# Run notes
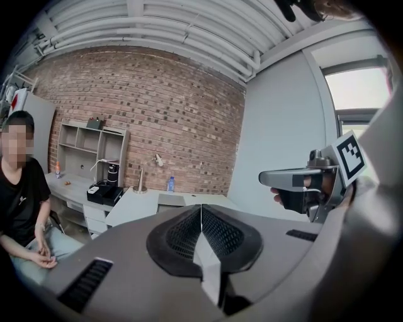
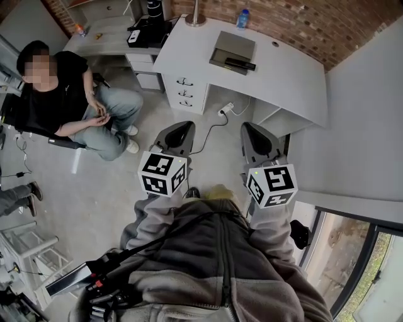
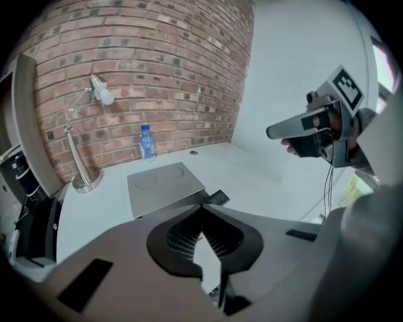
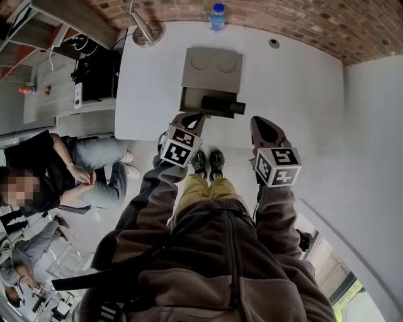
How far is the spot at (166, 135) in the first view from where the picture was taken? 39.0 inches
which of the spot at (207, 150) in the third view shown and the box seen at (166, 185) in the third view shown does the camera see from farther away The spot at (207, 150) in the third view shown
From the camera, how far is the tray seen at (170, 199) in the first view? 31.6 inches
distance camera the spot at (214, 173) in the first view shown 49.8 inches
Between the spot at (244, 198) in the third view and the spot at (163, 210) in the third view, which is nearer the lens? The spot at (163, 210) in the third view
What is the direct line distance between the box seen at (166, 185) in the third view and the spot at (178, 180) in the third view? 2.0 inches
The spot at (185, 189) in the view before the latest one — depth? 12.1 inches
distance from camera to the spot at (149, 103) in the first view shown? 34.5 inches
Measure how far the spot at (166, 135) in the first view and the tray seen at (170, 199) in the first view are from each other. 26.3 inches
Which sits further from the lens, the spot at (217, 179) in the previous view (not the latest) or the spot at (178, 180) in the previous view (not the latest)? The spot at (217, 179) in the previous view (not the latest)
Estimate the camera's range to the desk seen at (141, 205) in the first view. 26.0 inches
